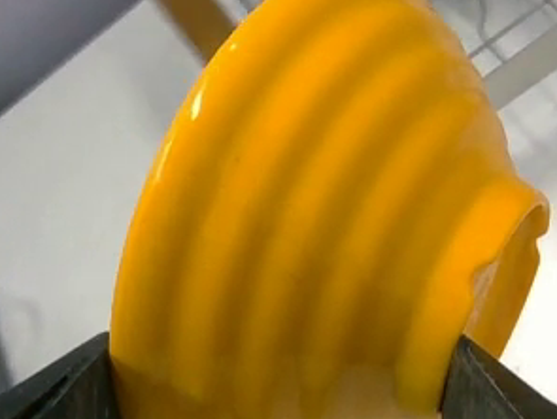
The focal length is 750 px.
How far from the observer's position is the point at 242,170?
12.2 cm

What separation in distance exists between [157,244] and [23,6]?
1.793 ft

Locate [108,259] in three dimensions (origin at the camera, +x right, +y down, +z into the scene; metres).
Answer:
(-0.113, 0.034, 0.501)

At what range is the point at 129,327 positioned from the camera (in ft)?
0.406

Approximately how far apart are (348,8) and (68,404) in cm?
8.4

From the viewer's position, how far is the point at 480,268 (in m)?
0.136

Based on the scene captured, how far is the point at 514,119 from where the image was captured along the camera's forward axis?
1.374 ft

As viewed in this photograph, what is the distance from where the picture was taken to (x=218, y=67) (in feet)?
0.411

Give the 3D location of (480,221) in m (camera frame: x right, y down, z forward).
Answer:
(0.038, 0.002, 0.139)

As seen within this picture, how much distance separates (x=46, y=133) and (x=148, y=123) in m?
0.097

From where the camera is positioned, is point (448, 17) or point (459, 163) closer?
point (459, 163)

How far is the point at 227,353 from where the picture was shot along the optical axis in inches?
4.92

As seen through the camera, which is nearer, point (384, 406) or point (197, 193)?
point (197, 193)

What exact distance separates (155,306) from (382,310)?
4.0cm

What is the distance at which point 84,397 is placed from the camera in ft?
0.394

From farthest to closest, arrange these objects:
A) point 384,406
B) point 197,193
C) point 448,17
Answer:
1. point 448,17
2. point 384,406
3. point 197,193

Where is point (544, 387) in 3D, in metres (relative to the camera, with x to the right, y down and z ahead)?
(0.128, 0.086, 0.347)

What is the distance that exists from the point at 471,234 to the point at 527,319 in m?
0.250

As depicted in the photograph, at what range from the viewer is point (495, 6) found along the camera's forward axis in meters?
0.459

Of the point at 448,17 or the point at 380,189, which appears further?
the point at 448,17

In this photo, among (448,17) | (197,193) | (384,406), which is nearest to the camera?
(197,193)

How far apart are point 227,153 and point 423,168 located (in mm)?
37

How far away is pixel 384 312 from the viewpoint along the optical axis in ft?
0.436
